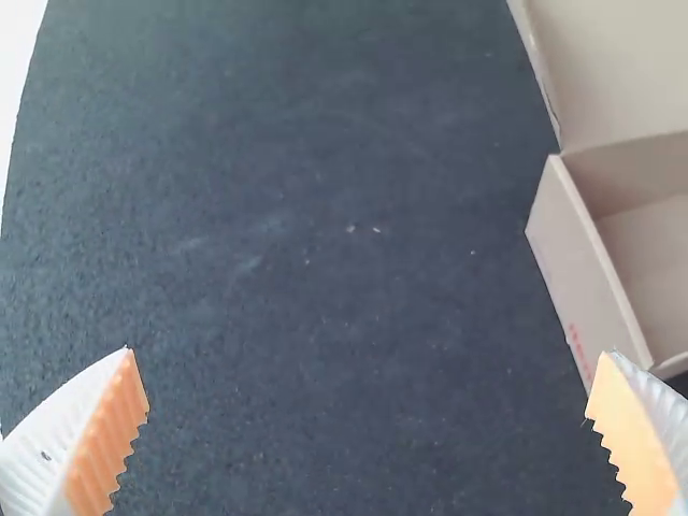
Prompt: If you measured straight from the spot at pixel 525,103 to the spot at pixel 518,33 with a ruler, what would you get, in inches? No need to be exact.
Response: 3 inches.

Prompt: Is the spot at pixel 178,144 nearer to the point the photo was taken from than the spot at pixel 395,461?
Response: No.

Prompt: I'd like the distance from the camera to the spot at pixel 467,88. (Unit: inches) No need to be exact.
Response: 17 inches.

Prompt: The spot at pixel 88,127 — depth, in inches? No need to be exact.
Response: 17 inches.

Prompt: Estimate depth: the spot at pixel 472,127. (Unit: inches) No need to be exact.
Response: 16 inches.

Prompt: What is the depth value of the spot at pixel 518,33, in inches? No need to be exact.
Response: 18 inches.

Prompt: I'd like the distance from the camera to the spot at pixel 525,103. (Unit: inches) No need to be exact.
Response: 17 inches.

Prompt: Measure the straight-line distance from the spot at pixel 178,144 to the spot at pixel 395,461. (Unit: inches) No need to be exact.
Response: 11 inches.

